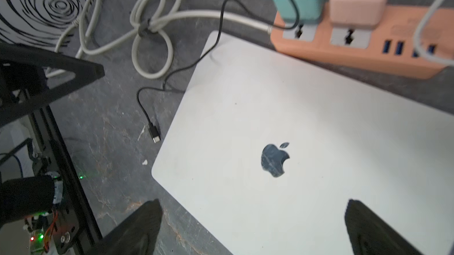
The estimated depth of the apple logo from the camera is twenty-one centimetres.
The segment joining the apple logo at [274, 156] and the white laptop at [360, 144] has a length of nine centimetres.
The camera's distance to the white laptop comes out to eighteen centimetres.
